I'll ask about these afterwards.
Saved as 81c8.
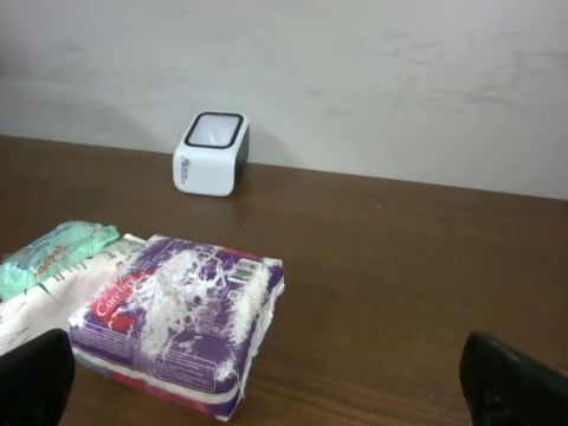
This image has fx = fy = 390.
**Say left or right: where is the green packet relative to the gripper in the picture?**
left

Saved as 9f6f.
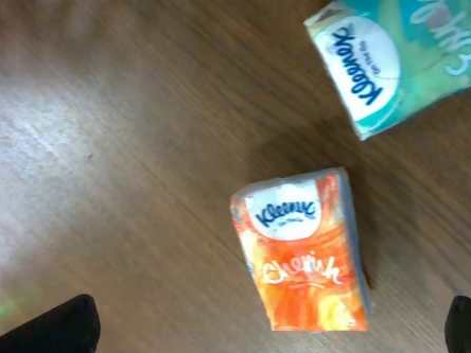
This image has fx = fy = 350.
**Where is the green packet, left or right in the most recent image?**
right

